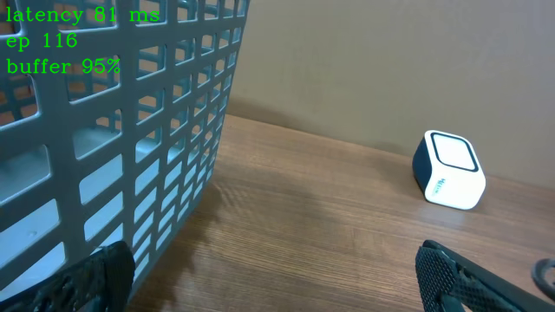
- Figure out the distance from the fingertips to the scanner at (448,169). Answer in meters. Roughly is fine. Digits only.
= 0.45
